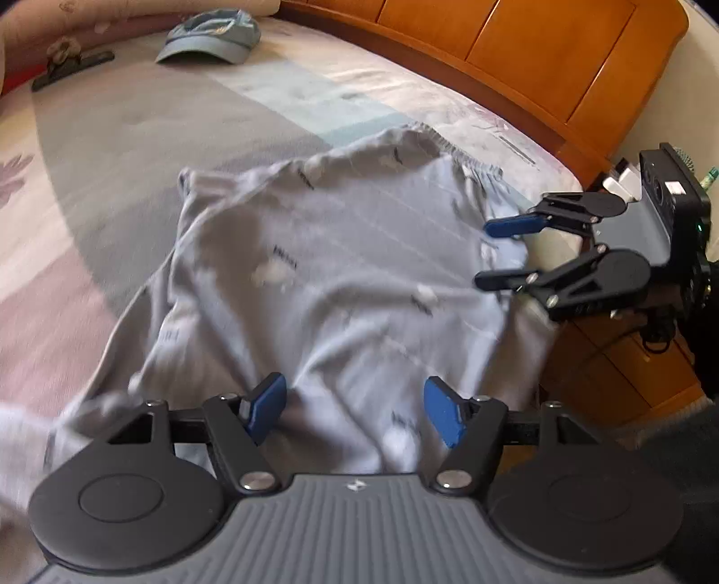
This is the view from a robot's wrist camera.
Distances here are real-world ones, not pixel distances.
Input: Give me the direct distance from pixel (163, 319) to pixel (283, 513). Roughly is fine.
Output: 139 mm
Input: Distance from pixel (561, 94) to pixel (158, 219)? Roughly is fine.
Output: 720 mm
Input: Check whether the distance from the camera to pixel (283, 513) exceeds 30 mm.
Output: Yes
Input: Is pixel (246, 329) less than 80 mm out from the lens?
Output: No
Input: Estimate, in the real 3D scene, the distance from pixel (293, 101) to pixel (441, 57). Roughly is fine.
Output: 461 mm
